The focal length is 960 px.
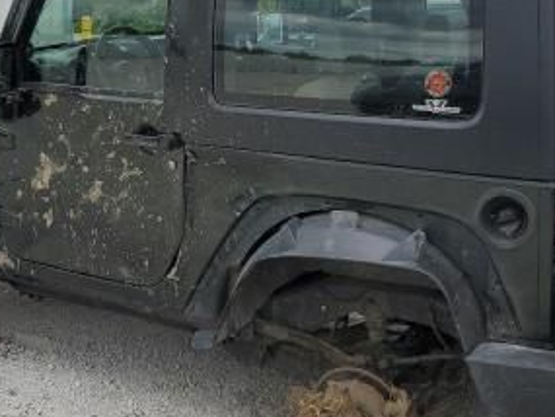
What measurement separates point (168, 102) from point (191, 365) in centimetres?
142

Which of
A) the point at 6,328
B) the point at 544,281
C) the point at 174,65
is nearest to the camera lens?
the point at 544,281

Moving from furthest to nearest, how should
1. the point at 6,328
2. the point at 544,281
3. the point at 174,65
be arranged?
the point at 6,328 → the point at 174,65 → the point at 544,281

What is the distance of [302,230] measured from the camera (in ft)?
10.5

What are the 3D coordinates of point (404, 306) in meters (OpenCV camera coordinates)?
(0.42, 0.33, 3.23)

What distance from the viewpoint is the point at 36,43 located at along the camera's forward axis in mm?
3959

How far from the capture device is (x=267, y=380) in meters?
4.26

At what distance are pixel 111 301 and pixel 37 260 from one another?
0.42 m

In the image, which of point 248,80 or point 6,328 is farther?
point 6,328

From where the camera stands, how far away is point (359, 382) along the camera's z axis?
131 inches

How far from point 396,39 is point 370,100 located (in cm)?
21

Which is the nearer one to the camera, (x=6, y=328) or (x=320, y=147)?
(x=320, y=147)

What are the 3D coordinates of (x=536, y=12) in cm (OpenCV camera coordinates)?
(75, -57, 277)

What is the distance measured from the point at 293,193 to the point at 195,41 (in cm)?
67

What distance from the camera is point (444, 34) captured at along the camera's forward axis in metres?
2.94

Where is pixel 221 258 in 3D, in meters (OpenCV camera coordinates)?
(-0.20, 0.18, 3.47)

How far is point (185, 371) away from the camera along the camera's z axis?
14.3 ft

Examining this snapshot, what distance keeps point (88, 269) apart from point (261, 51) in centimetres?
119

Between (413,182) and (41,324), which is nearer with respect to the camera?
(413,182)

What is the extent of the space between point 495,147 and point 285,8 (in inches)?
34.9

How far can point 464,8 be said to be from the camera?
290 centimetres

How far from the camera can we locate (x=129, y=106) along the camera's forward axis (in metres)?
3.63

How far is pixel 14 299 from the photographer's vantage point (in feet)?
17.4
